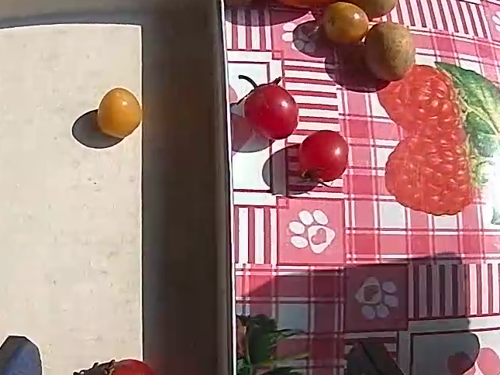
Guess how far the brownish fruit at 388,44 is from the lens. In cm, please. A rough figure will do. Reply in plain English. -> Relative to the camera, the brownish fruit at 388,44 sits at a depth of 19 centimetres.
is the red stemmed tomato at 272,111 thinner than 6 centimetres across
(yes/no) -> yes
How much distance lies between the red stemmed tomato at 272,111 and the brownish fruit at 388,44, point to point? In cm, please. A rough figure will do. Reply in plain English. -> Between the red stemmed tomato at 272,111 and the brownish fruit at 388,44, the distance is 7 centimetres.
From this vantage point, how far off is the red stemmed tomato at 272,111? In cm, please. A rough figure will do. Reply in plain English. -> The red stemmed tomato at 272,111 appears at a camera distance of 19 centimetres.
